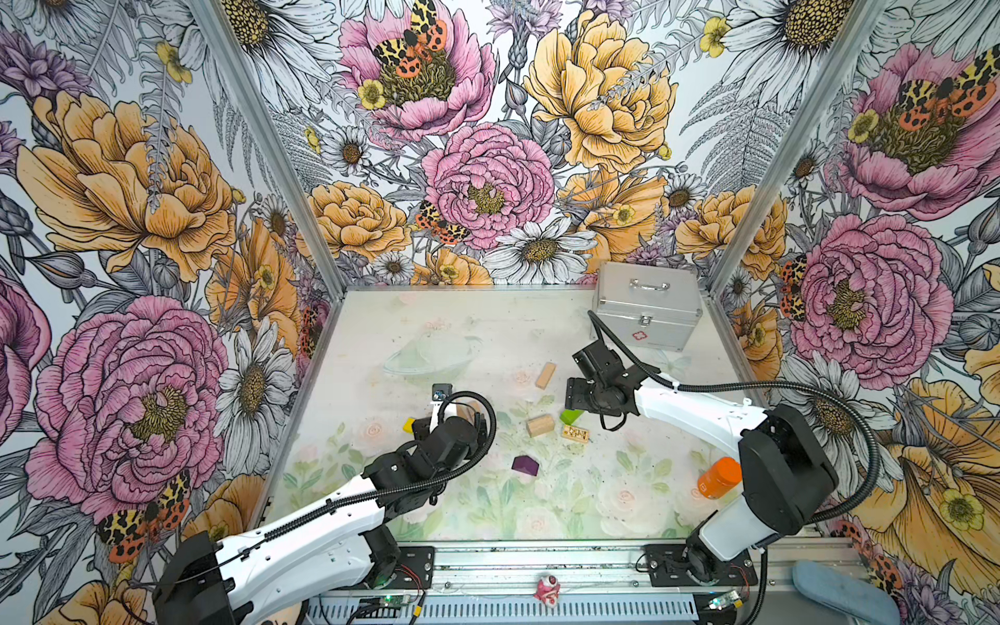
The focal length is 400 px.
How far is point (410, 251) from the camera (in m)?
1.175
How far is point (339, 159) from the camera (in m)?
0.956
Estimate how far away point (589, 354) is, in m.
0.719
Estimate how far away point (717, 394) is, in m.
0.553
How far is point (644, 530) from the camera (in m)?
0.802
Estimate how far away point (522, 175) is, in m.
0.996
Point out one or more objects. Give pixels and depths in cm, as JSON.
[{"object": "wide plain wood block", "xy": [538, 424], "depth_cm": 92.0}, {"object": "aluminium mounting rail", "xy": [761, 587], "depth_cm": 70.7}, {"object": "purple wood block", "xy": [526, 464], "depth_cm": 87.7}]
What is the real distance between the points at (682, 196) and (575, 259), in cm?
33.0
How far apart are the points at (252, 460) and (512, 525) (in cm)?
58.0
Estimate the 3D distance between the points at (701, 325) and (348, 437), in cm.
90.7
